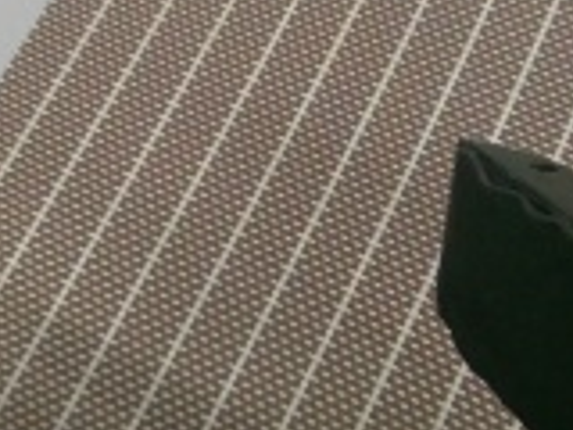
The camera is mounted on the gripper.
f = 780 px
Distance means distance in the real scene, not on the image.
[INFO] Euclidean pixel (59, 231)–pixel (438, 388): 8.1 cm
[INFO] viewer distance to pixel (59, 231): 16.0 cm
[INFO] distance between pixel (116, 206) and pixel (62, 299): 2.2 cm
[INFO] depth order pixel (62, 299) vs pixel (556, 363) - farther: pixel (62, 299)
